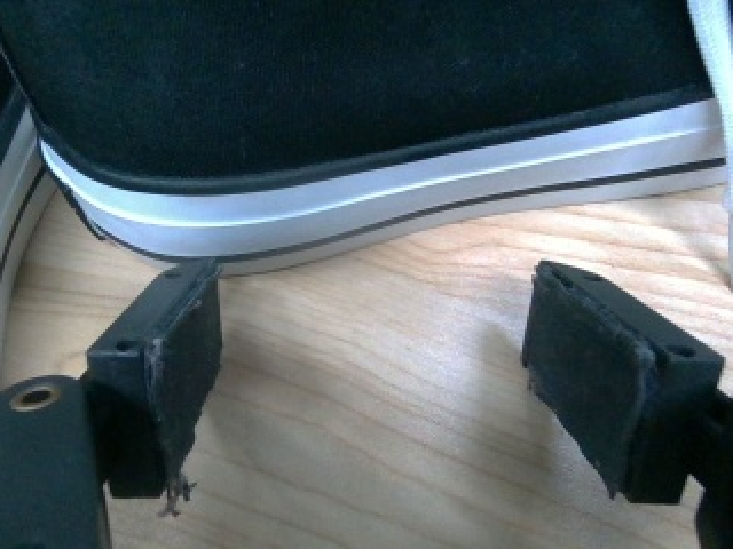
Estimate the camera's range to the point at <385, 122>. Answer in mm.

109 millimeters

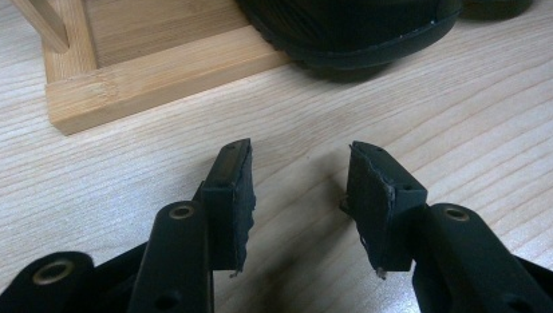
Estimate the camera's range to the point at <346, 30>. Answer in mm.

97 millimeters

